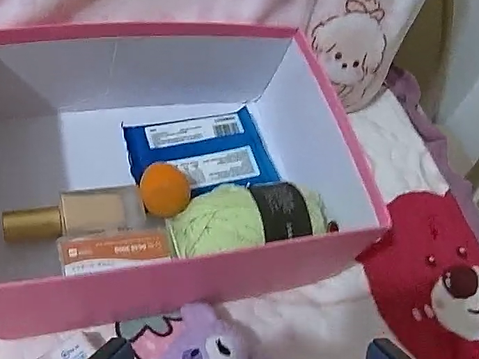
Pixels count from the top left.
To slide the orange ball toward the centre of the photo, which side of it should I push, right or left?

left

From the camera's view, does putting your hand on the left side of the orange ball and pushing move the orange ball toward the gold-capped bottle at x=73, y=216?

no

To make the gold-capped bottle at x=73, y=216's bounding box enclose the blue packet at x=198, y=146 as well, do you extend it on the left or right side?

right

